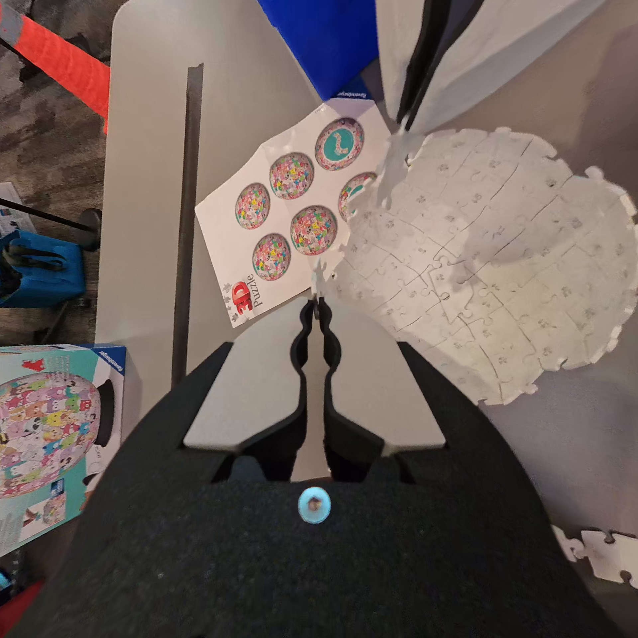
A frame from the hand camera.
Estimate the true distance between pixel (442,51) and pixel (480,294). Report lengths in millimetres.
139 millimeters.
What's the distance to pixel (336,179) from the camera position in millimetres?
235 millimeters.
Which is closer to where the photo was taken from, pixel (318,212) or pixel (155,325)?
Pixel (318,212).
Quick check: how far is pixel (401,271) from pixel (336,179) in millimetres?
109 millimeters.
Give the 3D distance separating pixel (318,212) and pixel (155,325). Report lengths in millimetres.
240 millimeters.
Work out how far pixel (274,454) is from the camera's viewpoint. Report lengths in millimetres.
70 millimeters.
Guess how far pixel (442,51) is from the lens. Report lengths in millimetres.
67 millimeters.
